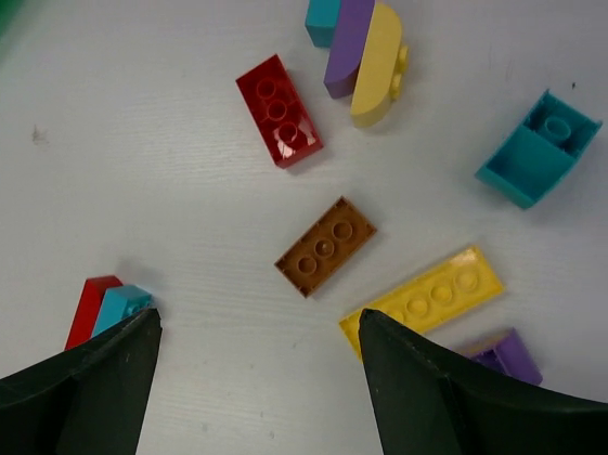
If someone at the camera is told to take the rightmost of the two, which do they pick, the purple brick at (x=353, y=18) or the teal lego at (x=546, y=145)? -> The teal lego.
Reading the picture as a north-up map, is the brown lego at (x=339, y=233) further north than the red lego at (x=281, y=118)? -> No.
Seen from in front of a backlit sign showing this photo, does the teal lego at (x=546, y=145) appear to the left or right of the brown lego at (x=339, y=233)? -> Right.
